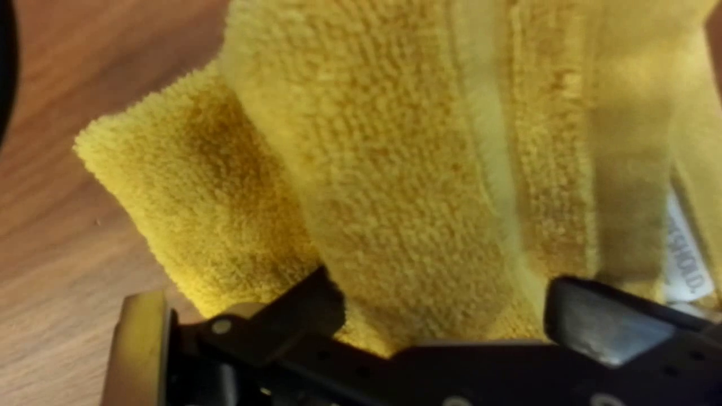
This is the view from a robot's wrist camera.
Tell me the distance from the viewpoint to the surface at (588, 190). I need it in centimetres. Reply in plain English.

The surface at (588, 190) is at a depth of 12.3 cm.

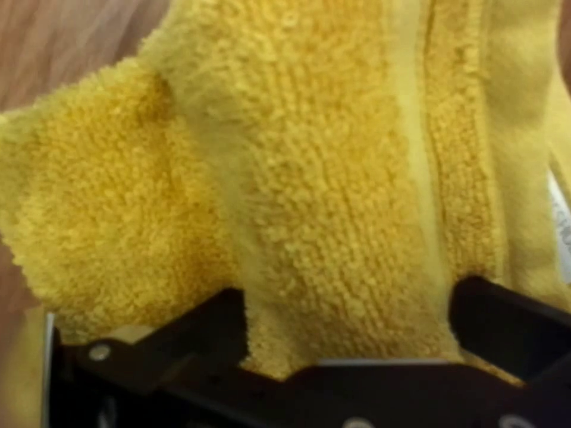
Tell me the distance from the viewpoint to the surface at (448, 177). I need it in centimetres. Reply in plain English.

The surface at (448, 177) is at a depth of 12.4 cm.

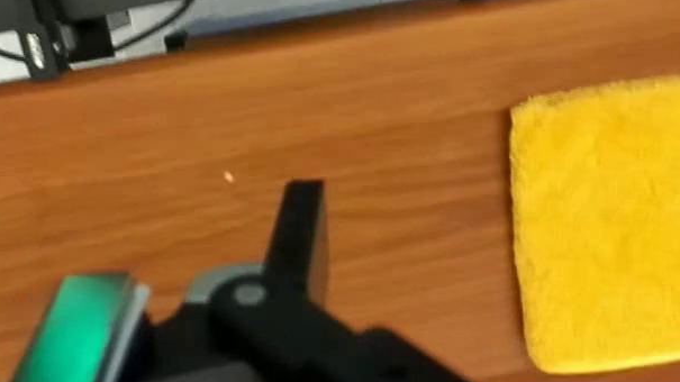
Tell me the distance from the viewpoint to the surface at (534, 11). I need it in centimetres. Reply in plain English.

The surface at (534, 11) is at a depth of 49.6 cm.

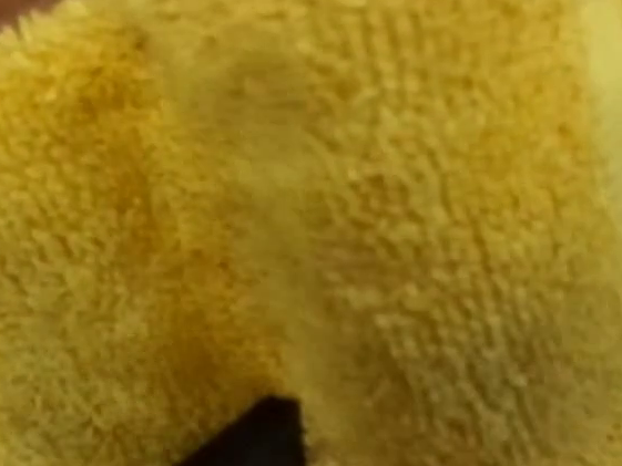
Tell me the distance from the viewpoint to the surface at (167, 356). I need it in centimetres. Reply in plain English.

The surface at (167, 356) is at a depth of 13.0 cm.

